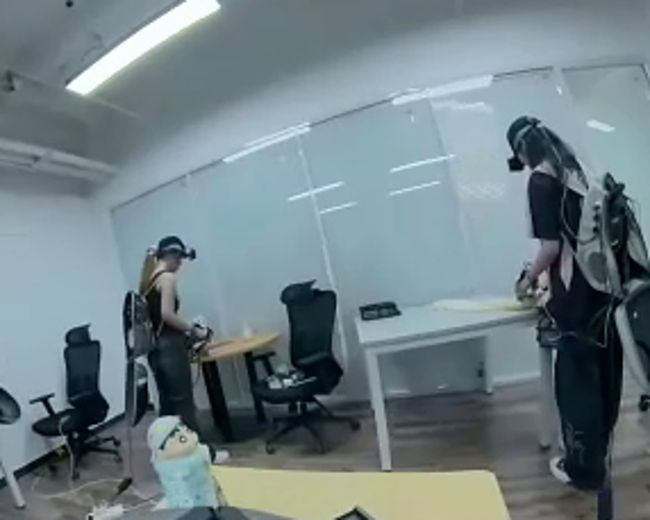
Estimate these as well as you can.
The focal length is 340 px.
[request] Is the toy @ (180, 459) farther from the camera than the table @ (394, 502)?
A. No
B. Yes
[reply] A.
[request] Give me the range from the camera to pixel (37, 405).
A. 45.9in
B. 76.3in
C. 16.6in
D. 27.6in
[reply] B.
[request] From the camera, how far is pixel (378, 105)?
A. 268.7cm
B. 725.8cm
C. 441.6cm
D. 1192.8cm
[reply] A.
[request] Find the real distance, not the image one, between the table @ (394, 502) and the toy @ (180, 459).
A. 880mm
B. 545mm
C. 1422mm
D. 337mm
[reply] D.
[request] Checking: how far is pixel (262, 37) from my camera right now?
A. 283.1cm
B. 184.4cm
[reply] A.
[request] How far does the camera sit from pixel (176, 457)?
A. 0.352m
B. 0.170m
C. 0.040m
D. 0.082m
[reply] A.
